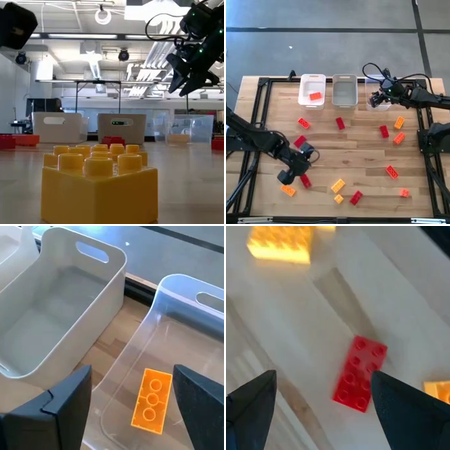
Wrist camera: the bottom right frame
In the photo, the red studded brick located at (x=360, y=373) is found to the right of the gripper.
